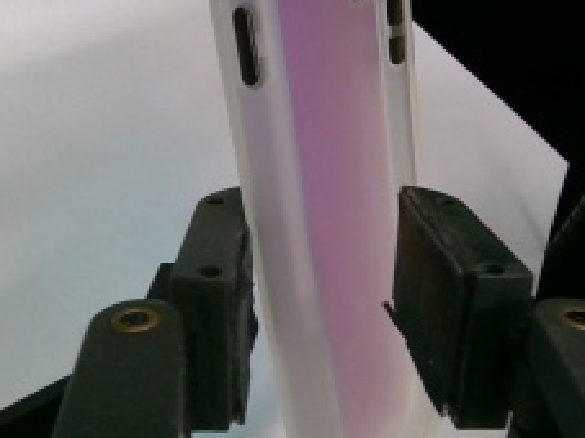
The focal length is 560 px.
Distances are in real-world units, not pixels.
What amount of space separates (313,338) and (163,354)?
0.039 metres

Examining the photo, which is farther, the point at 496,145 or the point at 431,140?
the point at 496,145

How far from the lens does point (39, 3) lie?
0.796ft

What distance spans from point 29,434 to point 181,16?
0.870ft

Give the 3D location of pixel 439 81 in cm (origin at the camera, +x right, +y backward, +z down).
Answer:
(11.3, -43.2, -10.5)

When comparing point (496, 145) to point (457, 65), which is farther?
point (457, 65)

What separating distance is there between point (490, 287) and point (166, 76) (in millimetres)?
218

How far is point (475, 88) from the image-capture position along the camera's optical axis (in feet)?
1.515

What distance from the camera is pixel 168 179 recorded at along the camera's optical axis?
0.227 m

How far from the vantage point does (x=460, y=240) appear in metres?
0.088

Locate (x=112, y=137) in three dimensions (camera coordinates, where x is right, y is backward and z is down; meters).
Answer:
(-0.072, -0.222, -0.032)

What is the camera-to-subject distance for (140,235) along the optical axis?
204 mm

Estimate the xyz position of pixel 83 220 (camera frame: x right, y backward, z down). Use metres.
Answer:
(-0.073, -0.194, 0.001)

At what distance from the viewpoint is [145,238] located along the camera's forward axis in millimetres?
204

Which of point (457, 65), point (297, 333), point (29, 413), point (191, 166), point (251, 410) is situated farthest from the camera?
point (457, 65)

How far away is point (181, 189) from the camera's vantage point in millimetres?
228

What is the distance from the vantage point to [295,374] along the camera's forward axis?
0.327 ft

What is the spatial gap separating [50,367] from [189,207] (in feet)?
0.278

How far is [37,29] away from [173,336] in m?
0.209

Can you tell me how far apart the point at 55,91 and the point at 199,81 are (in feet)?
0.242

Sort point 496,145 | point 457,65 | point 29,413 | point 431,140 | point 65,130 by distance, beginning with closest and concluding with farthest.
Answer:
point 29,413, point 65,130, point 431,140, point 496,145, point 457,65

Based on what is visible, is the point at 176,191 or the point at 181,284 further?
the point at 176,191

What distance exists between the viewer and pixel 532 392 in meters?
0.074
